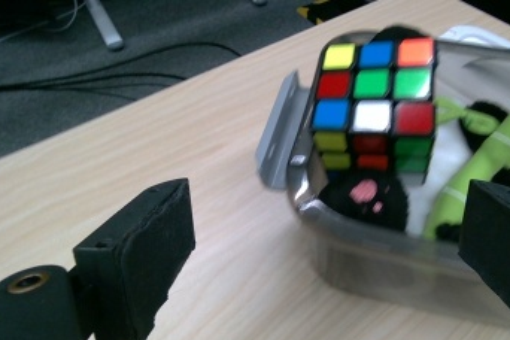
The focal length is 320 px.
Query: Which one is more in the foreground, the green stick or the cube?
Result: the cube
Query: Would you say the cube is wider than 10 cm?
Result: no
